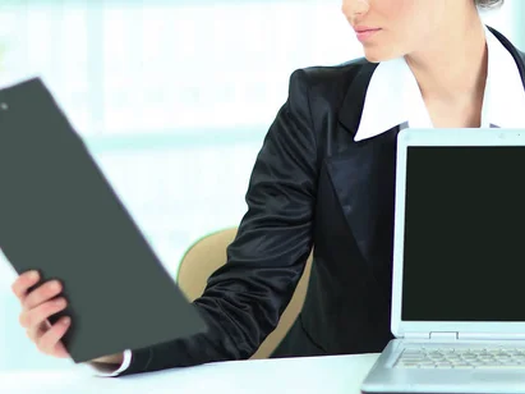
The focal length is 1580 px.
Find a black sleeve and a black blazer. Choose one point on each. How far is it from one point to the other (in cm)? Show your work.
Black sleeve: pixel (257, 250), depth ≈ 205.9 cm
Black blazer: pixel (335, 218), depth ≈ 213.3 cm
Difference in the image plane ≈ 10.7 cm
Depth difference = 213.3 - 205.9 = 7.4 cm
Distance = sqrt(difference in the image plane^2 + depth difference^2) = sqrt(10.7^2 + 7.4^2) = 13.0 cm
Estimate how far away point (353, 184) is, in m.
2.117
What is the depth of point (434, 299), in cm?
182.3
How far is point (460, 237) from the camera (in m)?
1.834
